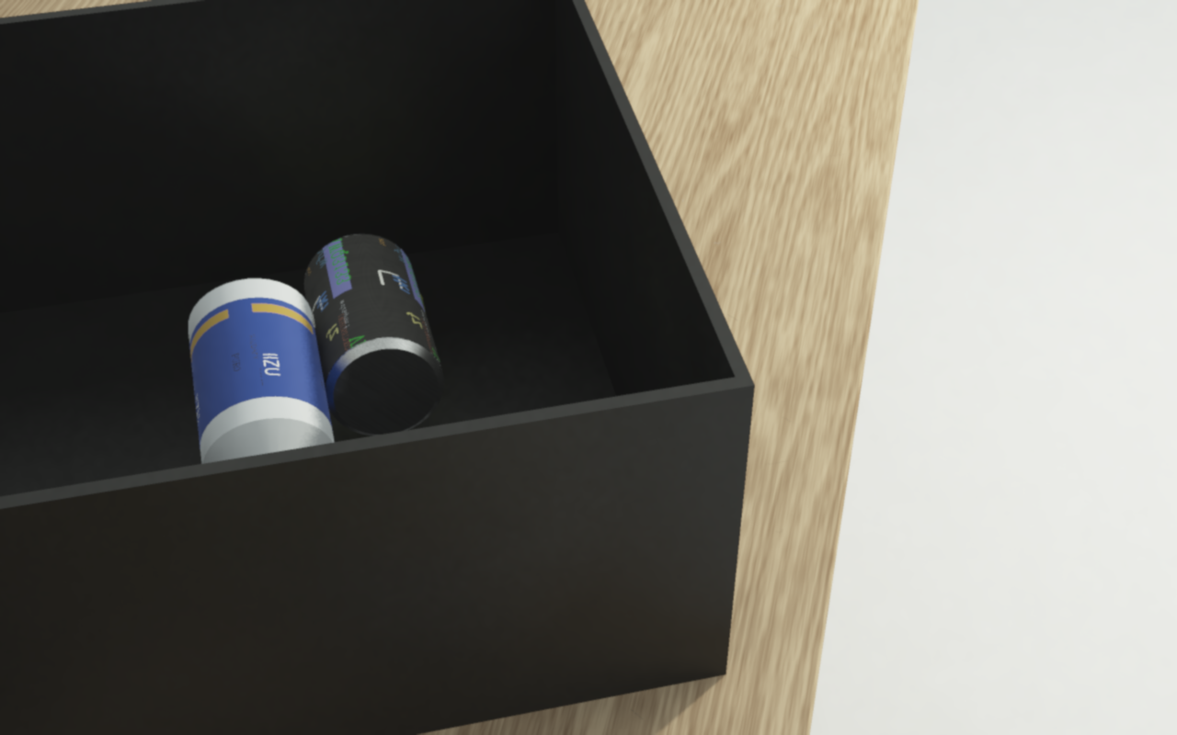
Q1. Who's farther from the camera here, pixel (x=39, y=175) or the can seen at (x=372, y=336)?
A1. pixel (x=39, y=175)

Q2. Pixel (x=522, y=122) and the bottle seen at (x=257, y=371): which is further from the camera?
A2. pixel (x=522, y=122)

Q3. How far away does pixel (x=612, y=225) sit from the point where this was shot? Roughly is fine.
A3. 38 inches

Q4. How far is pixel (x=643, y=341) from where the picture was taken? Roughly is fine.
A4. 37 inches

Q5. What distance is there between the bottle seen at (x=257, y=371) and the can seen at (x=372, y=336)? Roughly is fine.
A5. 3 inches

Q6. distance from camera to pixel (x=598, y=221)? Roughly is fine.
A6. 40 inches

